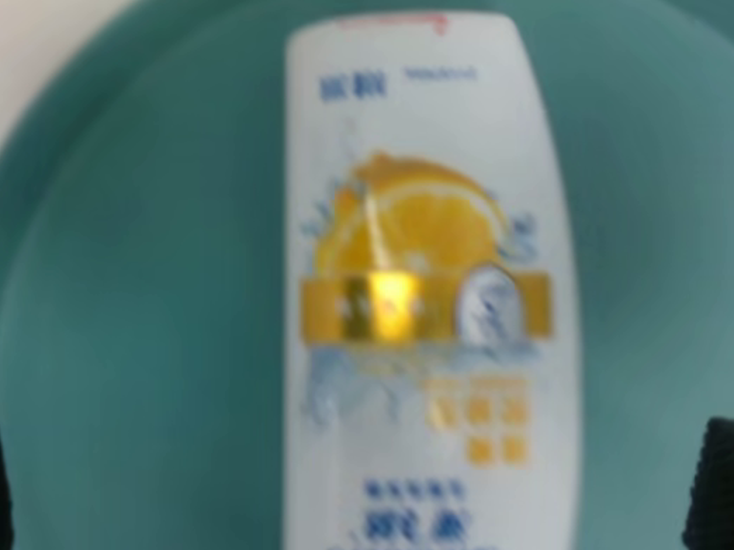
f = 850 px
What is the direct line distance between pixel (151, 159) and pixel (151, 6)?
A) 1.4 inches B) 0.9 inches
A
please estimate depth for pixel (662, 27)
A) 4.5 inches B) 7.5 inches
B
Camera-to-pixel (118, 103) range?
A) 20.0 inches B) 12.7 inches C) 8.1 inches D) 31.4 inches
C
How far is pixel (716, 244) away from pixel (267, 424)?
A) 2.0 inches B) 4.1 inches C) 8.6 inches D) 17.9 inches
B
